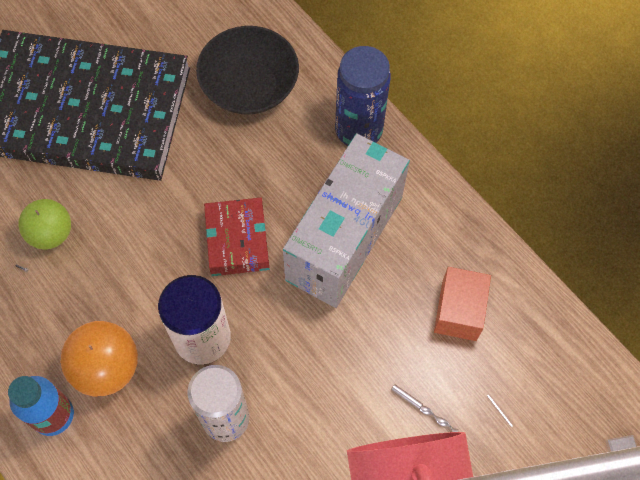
1. what depth is pixel [481, 450] at
Answer in metres. Roughly is fine. Return JSON.
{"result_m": 1.01}
2. Distance from the box near [345, 220] to the can near [219, 402] (metres)? Roughly is fine. Return JSON.
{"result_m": 0.25}
3. The box near [345, 220] is how far from the camera (metres)? Roughly is fine. Return JSON.
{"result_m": 1.00}
4. distance camera pixel [199, 386]
Answer in metres. Roughly is fine. Return JSON.
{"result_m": 0.90}
5. Estimate the camera's range to the bowl near [247, 69]. Answer in metres. Roughly is fine. Return JSON.
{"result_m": 1.19}
